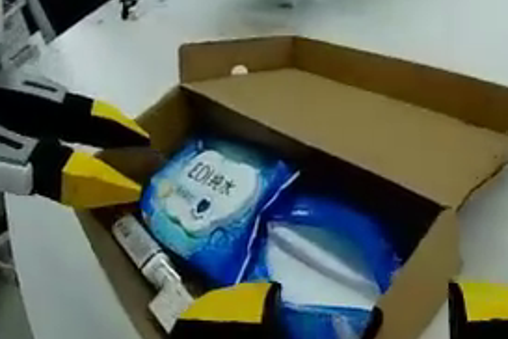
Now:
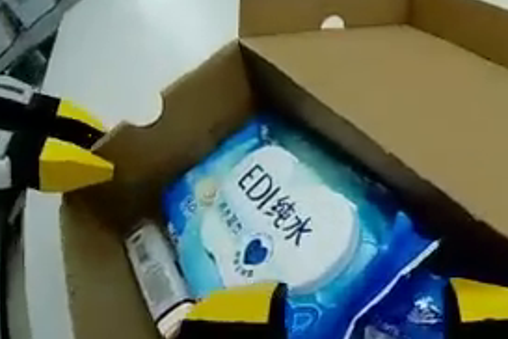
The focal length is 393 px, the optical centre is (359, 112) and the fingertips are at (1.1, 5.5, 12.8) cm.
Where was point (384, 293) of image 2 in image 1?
[272, 200]
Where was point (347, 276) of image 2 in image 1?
[254, 201]
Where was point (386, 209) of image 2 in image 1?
[272, 163]
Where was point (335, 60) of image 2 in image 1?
[244, 92]
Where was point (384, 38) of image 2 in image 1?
[276, 76]
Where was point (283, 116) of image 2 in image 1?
[214, 132]
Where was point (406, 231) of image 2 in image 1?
[283, 170]
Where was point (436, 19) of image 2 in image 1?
[311, 61]
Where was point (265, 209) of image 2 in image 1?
[206, 183]
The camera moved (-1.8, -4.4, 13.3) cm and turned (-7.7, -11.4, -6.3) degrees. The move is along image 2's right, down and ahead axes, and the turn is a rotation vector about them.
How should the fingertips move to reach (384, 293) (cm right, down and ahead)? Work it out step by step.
In image 1: (272, 200)
Lens distortion: large, but it has little effect on this depth
With the camera's turn undone = (272, 200) rotated by (7.7, 11.4, 6.3) degrees = (347, 139)
Parallax in y = 139 - 293 = -154 px
Pixels from centre = 139 - 112 = 27 px
Depth = (focal length * move down - pixels from centre * move ahead) / parallax = (393 * (-4.4) - 27 * 13.3) / (-154) = (-1729.2 - 359.1) / (-154) = -2088.3 / (-154) = 13.6 cm
Right of the camera ≈ 0.9 cm
Down from the camera ≈ 6.8 cm
From the fingertips = (right, down, depth) - fingertips = (0.9, 6.8, 13.6) - (1.1, 5.5, 12.8) = (-0.2, 1.3, 0.8) cm
Between the fingers? maybe
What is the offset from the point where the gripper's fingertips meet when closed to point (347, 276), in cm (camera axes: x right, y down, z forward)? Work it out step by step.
In image 1: (254, 201)
Lens distortion: large, but it has little effect on this depth
With the camera's turn undone = (254, 201) rotated by (7.7, 11.4, 6.3) degrees = (330, 138)
Parallax in y = 138 - 276 = -138 px
Pixels from centre = 138 - 112 = 26 px
Depth = (focal length * move down - pixels from centre * move ahead) / parallax = (393 * (-4.4) - 26 * 13.3) / (-138) = (-1729.2 - 345.8) / (-138) = -2075 / (-138) = 15.0 cm
Right of the camera ≈ -0.5 cm
Down from the camera ≈ 6.7 cm
From the fingertips = (right, down, depth) - fingertips = (-0.5, 6.7, 15.0) - (1.1, 5.5, 12.8) = (-1.6, 1.2, 2.2) cm
Between the fingers? no
